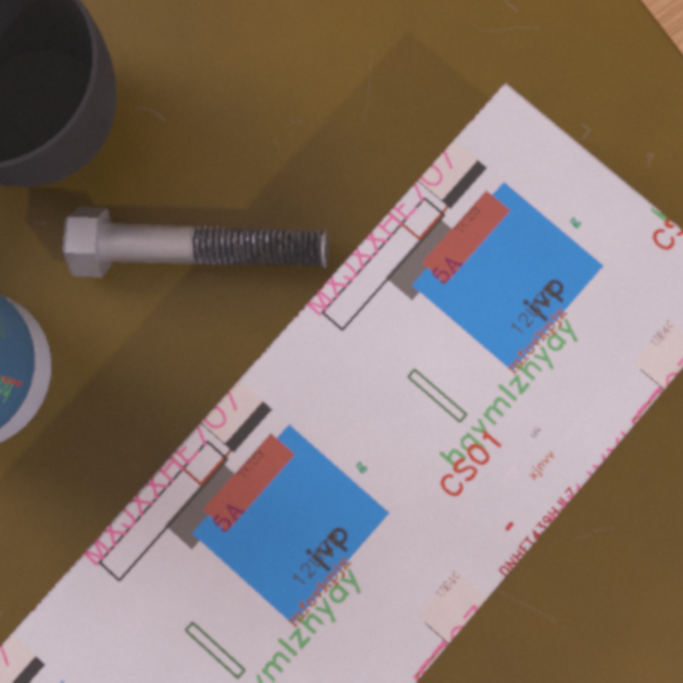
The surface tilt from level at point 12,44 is 67°.
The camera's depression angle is 81°.
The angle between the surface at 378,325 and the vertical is 90°.
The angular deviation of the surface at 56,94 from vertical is 90°.
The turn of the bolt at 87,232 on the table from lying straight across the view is 2°.
